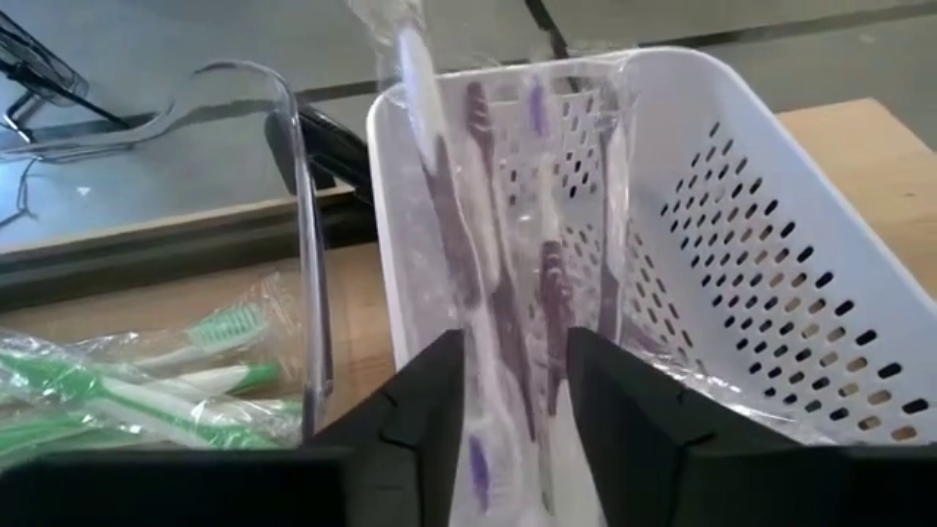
[request] Sideways adjustment for the green toothbrush @ (196, 426)? Report lengths in millimeters.
[reply] Left by 112 millimeters
[request] Question for the scene: gripper goes 200 millimeters ahead in its facing direction — is the white perforated basket @ (772, 290) still beyond it? (yes/no)
[reply] No
[request] From the jaws, how far left or right is the white perforated basket @ (772, 290)? Report lengths in millimeters.
[reply] Right by 104 millimeters
[request] How much higher or lower than the tool line is the green toothbrush @ (196, 426), as seen by the wrist camera? Report lengths in millimeters.
[reply] Down by 59 millimeters
